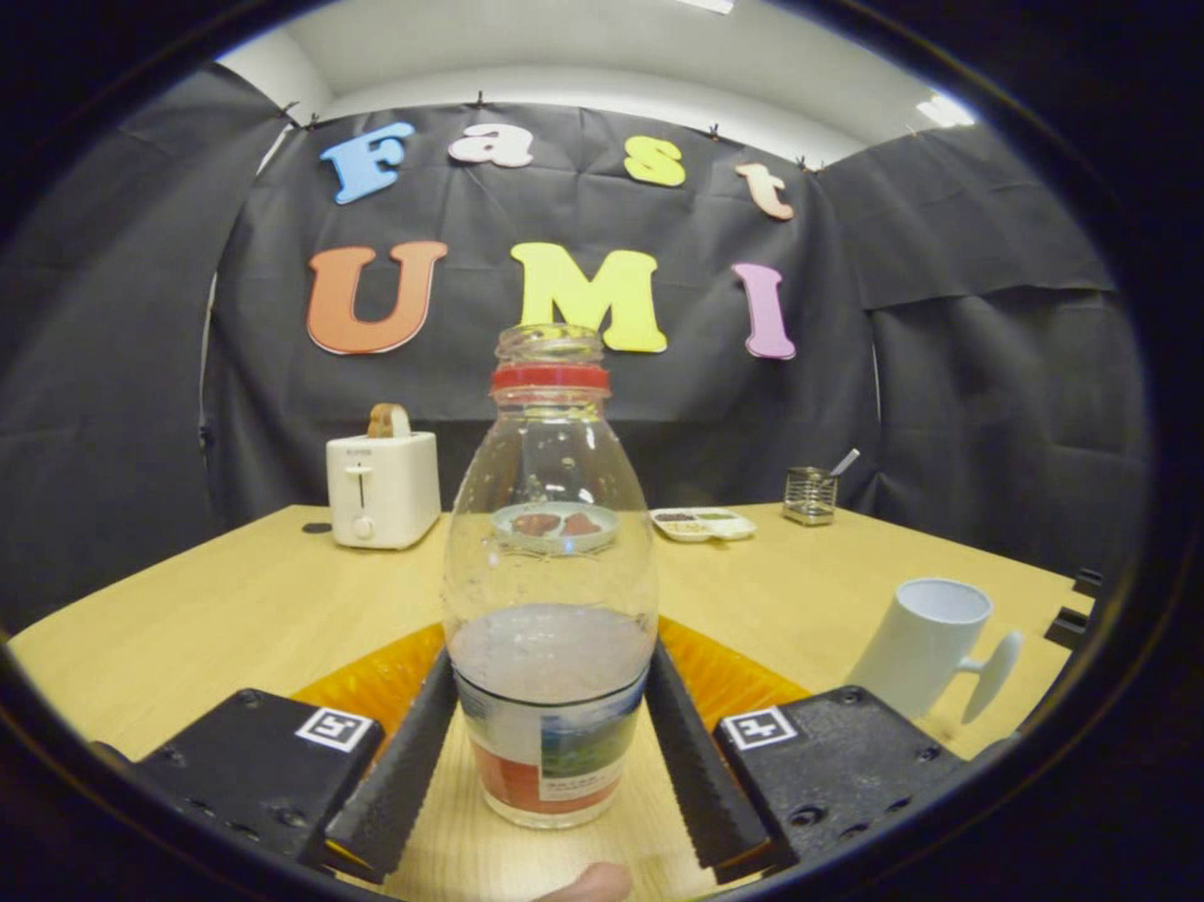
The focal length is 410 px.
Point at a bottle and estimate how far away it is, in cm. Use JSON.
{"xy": [546, 560], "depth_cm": 9.9}
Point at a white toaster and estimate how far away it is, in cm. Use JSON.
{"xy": [378, 466], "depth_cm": 49.1}
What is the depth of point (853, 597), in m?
0.31
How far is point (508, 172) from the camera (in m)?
0.78
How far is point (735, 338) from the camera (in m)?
0.86
